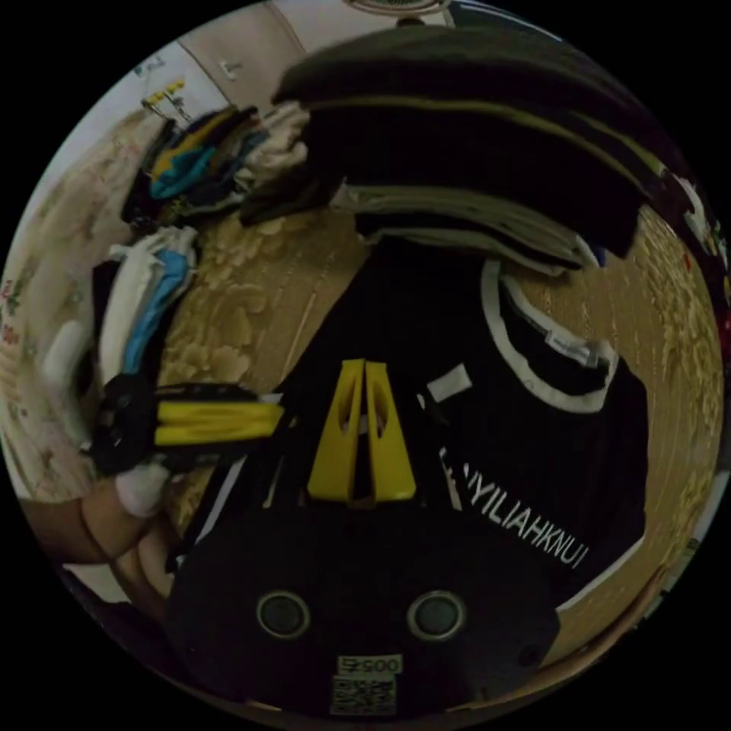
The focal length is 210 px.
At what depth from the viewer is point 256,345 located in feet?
1.09

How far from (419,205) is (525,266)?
0.18m

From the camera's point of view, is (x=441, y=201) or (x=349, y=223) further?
(x=349, y=223)

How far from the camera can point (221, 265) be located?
413 mm

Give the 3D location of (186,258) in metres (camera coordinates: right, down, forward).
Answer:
(-0.445, -0.292, 0.392)

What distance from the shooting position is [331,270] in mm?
321

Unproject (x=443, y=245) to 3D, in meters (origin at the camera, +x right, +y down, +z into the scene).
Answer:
(0.116, -0.179, 0.257)

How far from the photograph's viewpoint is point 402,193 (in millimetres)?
200

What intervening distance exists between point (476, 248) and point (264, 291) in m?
0.35

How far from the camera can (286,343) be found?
1.047 ft

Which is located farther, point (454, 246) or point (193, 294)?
point (193, 294)

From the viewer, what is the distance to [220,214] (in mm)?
484

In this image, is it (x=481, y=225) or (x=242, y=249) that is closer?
(x=481, y=225)

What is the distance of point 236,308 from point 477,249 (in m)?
0.42

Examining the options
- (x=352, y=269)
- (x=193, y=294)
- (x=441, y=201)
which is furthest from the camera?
(x=193, y=294)

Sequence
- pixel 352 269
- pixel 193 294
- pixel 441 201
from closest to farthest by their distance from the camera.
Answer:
pixel 441 201, pixel 352 269, pixel 193 294

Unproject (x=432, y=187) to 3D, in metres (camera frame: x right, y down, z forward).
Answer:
(0.079, -0.205, 0.177)

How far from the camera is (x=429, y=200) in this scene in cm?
20.0

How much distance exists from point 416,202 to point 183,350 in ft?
1.77

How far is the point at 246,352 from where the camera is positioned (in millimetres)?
338

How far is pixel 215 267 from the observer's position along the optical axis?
0.42 m

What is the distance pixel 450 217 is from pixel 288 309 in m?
0.27

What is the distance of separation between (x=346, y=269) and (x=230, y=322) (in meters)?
0.24
